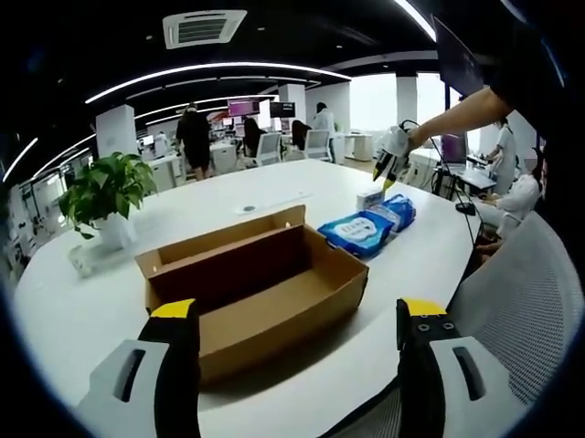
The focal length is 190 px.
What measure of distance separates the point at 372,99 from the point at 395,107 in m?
0.782

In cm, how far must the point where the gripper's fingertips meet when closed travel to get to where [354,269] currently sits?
16.2

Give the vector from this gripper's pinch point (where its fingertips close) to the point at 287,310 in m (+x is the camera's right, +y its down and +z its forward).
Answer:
(-0.016, 0.098, 0.159)

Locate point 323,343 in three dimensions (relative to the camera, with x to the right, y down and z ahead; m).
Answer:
(0.034, 0.178, 0.230)

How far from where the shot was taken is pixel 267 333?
170 millimetres

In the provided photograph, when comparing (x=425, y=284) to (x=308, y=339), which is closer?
(x=308, y=339)

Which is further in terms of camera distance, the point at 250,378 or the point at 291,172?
the point at 291,172

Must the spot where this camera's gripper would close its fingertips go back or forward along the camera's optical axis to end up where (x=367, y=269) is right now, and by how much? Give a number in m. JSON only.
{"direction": "forward", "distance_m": 0.117}

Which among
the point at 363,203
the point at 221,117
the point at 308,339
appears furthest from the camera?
the point at 221,117

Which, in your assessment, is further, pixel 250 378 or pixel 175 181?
pixel 175 181

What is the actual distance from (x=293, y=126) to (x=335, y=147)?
136.7 centimetres

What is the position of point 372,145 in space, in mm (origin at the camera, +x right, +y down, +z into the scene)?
(1973, -1944, 4709)

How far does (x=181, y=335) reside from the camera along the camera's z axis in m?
0.063

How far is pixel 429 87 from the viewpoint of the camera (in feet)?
10.300

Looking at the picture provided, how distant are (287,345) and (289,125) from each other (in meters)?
4.330

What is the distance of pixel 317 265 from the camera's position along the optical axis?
0.348m

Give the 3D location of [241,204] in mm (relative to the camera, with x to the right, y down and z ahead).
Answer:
(-205, -45, 668)

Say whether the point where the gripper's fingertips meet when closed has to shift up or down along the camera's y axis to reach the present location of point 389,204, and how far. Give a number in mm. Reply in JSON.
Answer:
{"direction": "up", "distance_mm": 85}

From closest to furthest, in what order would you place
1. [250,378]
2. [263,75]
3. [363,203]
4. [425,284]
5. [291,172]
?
[250,378] → [425,284] → [363,203] → [291,172] → [263,75]

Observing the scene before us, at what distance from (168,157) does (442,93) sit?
6179mm

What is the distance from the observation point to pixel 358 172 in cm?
101.4

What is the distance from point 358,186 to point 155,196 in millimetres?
1049

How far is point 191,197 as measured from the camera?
0.783 m

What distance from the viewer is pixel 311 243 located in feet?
1.119

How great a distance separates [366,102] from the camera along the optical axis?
4715mm

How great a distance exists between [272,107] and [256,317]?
406.2 centimetres

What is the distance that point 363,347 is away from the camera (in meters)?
0.216
